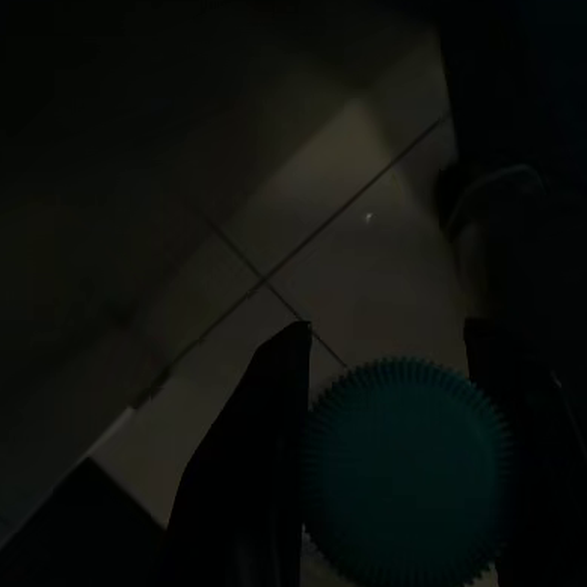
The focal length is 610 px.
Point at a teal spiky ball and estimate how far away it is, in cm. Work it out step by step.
Location: (406, 441)
Edge pixels: (302, 479), (507, 479)
Size in the image = 507 - 302 = 205 px
True size: about 2.5 cm
Distance = focal length * true size / size in the image = 610 * 2.5 / 205 = 7.4 cm
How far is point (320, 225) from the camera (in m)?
0.644
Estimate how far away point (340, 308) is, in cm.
66.2
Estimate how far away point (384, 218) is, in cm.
64.0
